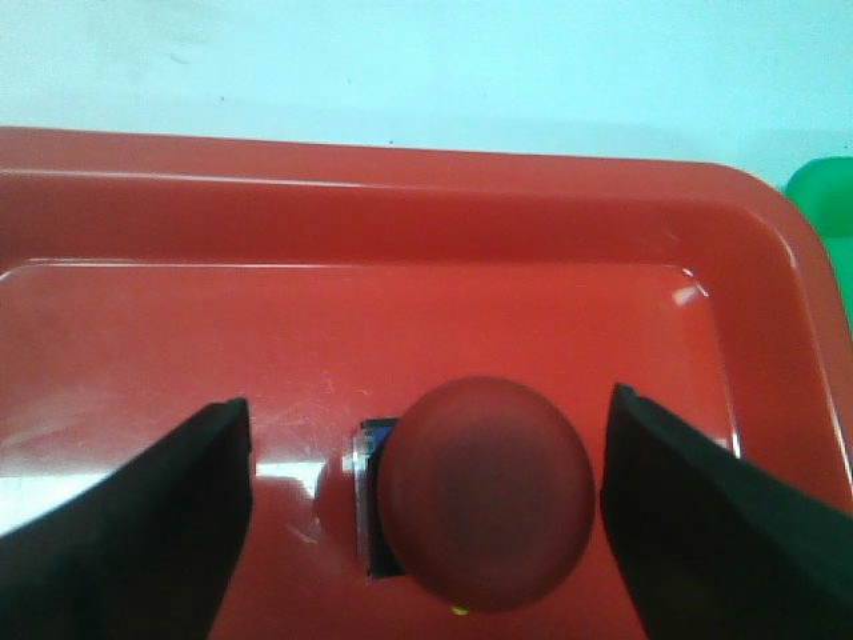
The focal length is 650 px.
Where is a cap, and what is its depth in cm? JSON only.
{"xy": [485, 492], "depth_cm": 11.1}
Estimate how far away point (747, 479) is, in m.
0.08
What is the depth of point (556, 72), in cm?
24.5
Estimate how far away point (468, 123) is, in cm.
22.8
